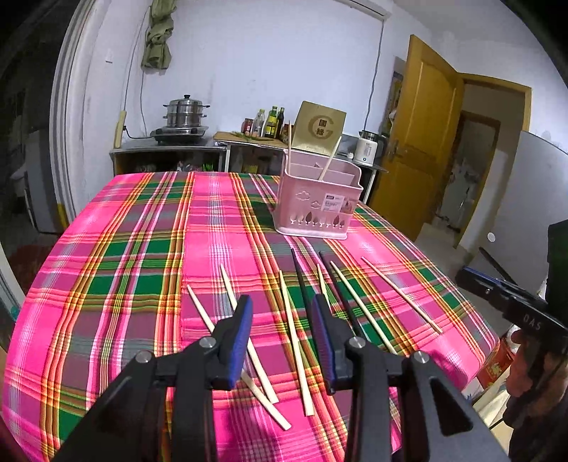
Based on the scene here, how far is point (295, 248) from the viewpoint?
14.30 inches

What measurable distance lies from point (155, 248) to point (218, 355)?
0.907 ft

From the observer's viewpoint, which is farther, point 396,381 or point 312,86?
point 312,86

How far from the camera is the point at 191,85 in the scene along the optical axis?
1185mm

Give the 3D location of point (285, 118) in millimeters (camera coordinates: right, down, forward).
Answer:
(38, -963, 1484)

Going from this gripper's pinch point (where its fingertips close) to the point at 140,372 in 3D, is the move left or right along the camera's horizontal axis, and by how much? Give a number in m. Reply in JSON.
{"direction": "left", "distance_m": 0.049}

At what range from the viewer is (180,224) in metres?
0.36

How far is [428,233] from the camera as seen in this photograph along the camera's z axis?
257.7 cm

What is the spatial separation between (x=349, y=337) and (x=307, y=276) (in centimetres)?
22.9

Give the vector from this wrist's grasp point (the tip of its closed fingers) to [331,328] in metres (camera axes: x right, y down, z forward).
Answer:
(0.021, 0.001, -0.046)

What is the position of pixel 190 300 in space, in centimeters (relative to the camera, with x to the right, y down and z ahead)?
(-10.5, 6.5, 23.3)

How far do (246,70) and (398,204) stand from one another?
1.64 metres

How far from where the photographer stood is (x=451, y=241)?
2.56 metres

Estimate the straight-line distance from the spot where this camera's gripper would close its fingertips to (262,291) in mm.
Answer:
143

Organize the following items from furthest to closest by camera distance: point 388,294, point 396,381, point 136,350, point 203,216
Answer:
point 203,216
point 388,294
point 136,350
point 396,381

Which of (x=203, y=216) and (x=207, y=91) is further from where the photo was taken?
(x=207, y=91)

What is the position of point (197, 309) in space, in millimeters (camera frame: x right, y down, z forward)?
(-94, 73, 224)

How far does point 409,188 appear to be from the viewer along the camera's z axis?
1.61 meters

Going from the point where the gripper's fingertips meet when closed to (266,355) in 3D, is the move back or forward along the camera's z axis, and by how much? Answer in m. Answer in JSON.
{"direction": "forward", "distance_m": 0.065}

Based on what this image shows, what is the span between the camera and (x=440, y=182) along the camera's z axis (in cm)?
167.6

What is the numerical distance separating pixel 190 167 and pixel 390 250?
45.79 inches

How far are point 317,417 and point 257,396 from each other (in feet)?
0.19

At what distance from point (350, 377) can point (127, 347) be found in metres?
0.21

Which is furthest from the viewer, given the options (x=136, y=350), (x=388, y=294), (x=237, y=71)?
(x=237, y=71)

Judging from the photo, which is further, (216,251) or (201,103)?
(201,103)

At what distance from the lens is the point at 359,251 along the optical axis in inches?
15.39

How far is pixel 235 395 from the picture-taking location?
0.15 m
